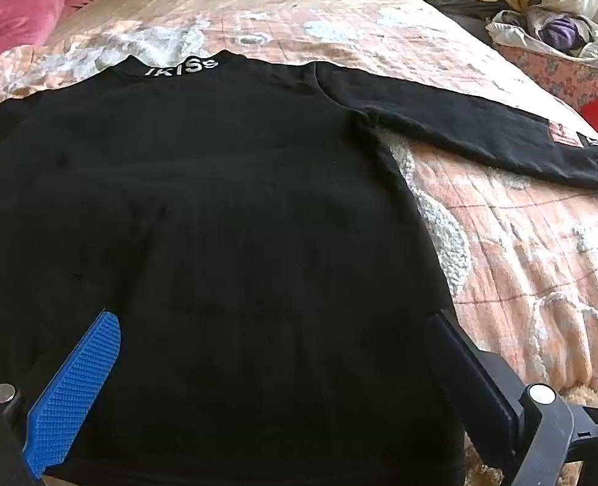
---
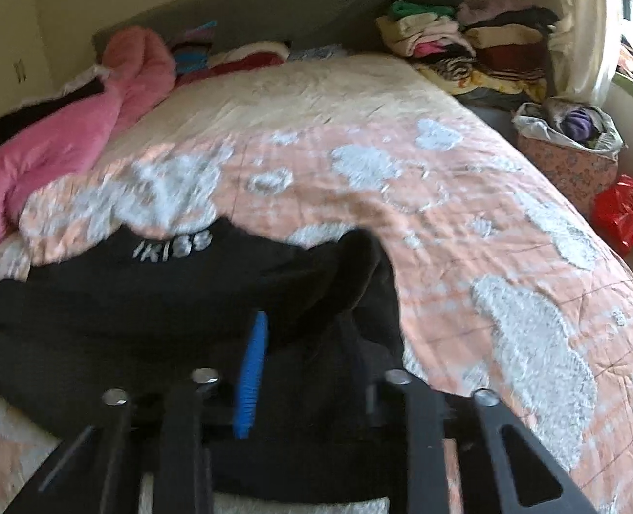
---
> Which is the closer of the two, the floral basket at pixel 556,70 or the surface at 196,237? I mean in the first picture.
surface at 196,237
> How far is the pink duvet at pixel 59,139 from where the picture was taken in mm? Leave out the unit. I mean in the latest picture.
484
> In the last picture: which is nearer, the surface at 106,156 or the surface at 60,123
surface at 60,123
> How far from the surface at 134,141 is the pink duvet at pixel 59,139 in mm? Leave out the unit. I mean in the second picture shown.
232
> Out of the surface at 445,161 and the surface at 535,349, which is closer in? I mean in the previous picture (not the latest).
surface at 535,349
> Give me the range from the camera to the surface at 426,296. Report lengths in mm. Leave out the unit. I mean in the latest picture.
233
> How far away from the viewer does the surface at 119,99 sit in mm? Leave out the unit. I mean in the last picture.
718
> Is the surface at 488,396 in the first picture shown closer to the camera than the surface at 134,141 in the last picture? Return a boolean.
True
